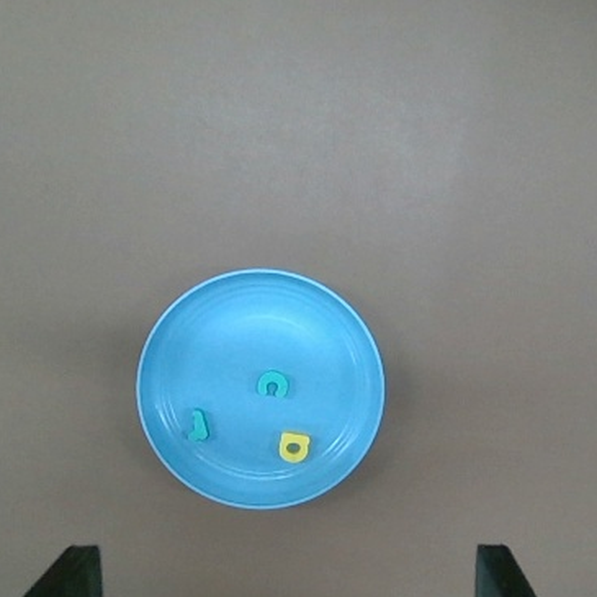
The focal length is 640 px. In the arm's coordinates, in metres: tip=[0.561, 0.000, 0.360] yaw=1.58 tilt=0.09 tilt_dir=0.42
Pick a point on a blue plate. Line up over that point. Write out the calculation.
Blue plate: pixel (262, 368)
Where the gripper would land: (302, 320)
Gap right in the picture ≈ -0.034 m
Gap up in the picture ≈ -0.039 m
Picture right, in the arm's axes = (cos(yaw), sin(yaw)) = (cos(1.58), sin(1.58)) = (-0.009, 1.000)
Picture up, in the arm's axes = (-sin(yaw), cos(yaw)) = (-1.000, -0.009)
Move = gap right × picture right + gap up × picture up = -0.034 × (-0.009, 1.000) + (-0.039) × (-1.000, -0.009) = (0.039, -0.034) m
Goal = tip + move = (0.561, 0.000) + (0.039, -0.034) = (0.600, -0.034) m
Distance to move = √(0.039² + (-0.034)²) = 0.052 m
Lined up to begin with (within 0.02 m)? 0.052 ≥ 0.02, so no
